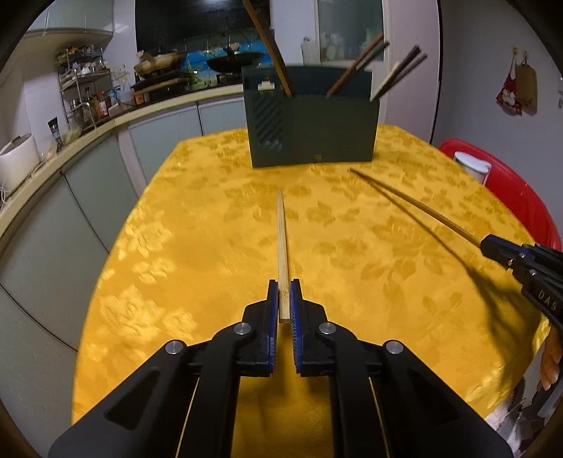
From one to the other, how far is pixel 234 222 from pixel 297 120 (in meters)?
0.176

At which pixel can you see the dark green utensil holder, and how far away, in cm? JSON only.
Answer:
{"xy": [311, 132], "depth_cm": 30.2}

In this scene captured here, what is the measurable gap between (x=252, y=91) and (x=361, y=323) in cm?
30.2

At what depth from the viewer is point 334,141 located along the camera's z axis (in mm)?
315

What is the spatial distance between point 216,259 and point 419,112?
103.8cm

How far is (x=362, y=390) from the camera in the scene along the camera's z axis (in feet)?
0.152

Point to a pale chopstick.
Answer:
(282, 243)

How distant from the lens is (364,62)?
217mm

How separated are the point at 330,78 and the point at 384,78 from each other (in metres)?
0.618

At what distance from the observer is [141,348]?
0.429ft

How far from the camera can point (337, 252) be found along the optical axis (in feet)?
0.657

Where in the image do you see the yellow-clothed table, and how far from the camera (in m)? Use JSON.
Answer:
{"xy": [197, 225], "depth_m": 0.240}

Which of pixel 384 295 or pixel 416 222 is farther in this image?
pixel 416 222

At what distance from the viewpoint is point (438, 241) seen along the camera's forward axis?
0.201 m

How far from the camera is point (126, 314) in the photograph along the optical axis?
153mm

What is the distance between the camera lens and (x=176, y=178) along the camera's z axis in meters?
0.340

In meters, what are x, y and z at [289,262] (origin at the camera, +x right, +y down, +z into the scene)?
(0.008, 0.025, 0.195)

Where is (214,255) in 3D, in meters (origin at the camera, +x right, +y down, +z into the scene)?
(-0.064, 0.021, 0.205)

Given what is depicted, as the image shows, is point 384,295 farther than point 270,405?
Yes

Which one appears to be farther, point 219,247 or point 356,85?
point 356,85
